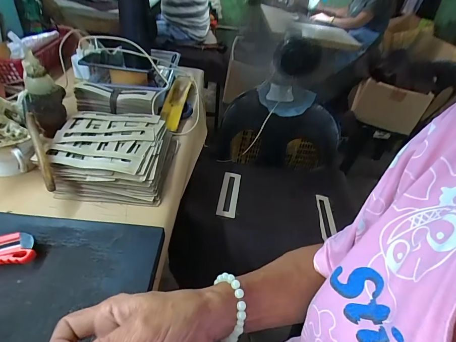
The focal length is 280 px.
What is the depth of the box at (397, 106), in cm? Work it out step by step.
Endpoints: (354, 96), (423, 114)
Real span ≈ 39.1 cm
Apparent span = √((423 - 354)² + (114 - 96)²) = 71 px
Distance from the camera = focal length × real span / apparent span = 280 × 39.1 / 71 = 154.2 cm
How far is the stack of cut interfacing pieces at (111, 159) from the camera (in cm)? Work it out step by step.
Endpoints: (46, 152), (174, 152)
Real span ≈ 22.2 cm
Apparent span = 174 - 46 = 128 px
Distance from the camera = focal length × real span / apparent span = 280 × 22.2 / 128 = 48.6 cm
